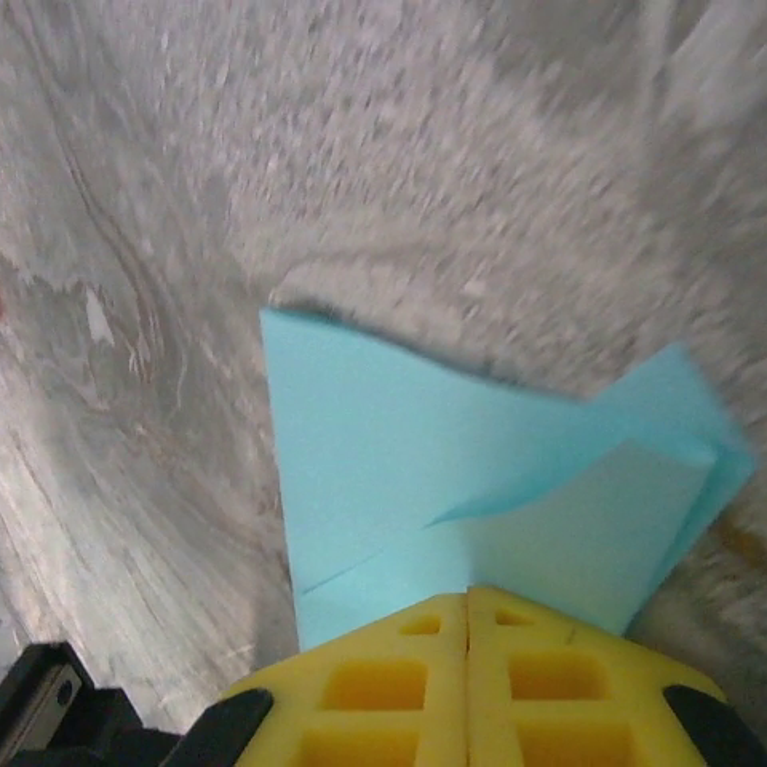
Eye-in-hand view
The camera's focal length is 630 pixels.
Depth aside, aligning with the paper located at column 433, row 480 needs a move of 0.2 in left and 0.7 in up.
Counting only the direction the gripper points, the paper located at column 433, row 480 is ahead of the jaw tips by 0.4 in.
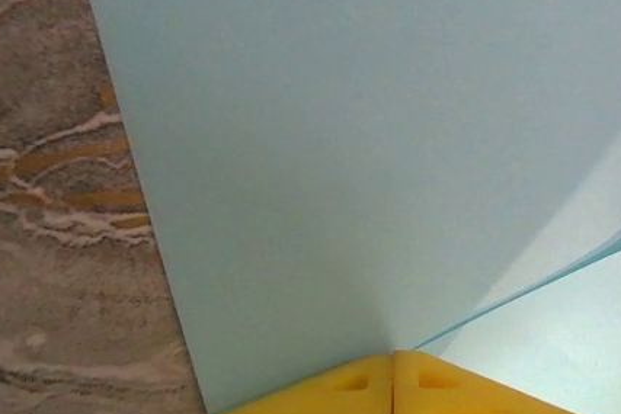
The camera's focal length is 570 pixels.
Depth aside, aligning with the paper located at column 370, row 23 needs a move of 0.1 in left and 2.2 in up.
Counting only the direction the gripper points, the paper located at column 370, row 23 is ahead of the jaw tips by 0.5 in.
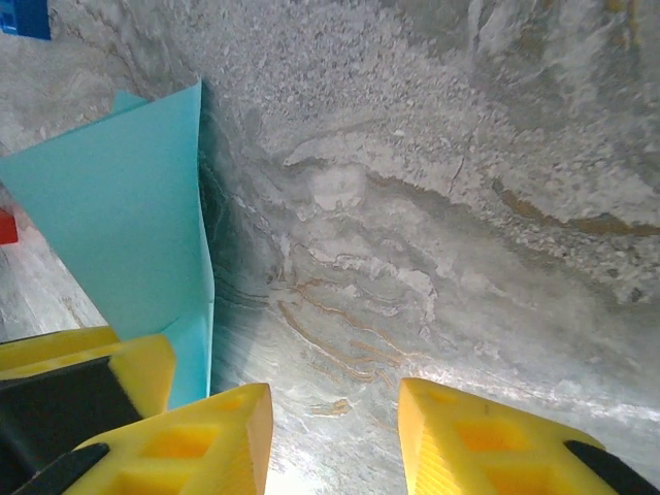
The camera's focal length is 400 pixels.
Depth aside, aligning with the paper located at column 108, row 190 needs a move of 3.8 in left and 0.8 in up.
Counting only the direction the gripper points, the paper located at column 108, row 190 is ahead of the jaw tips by 3.9 in.
